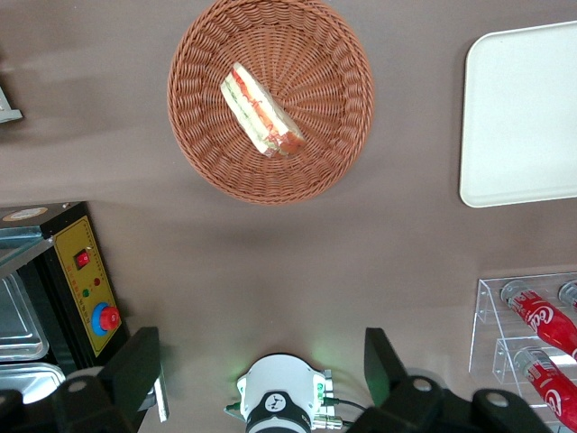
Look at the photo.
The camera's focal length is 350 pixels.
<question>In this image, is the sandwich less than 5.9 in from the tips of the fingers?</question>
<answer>Nope.</answer>
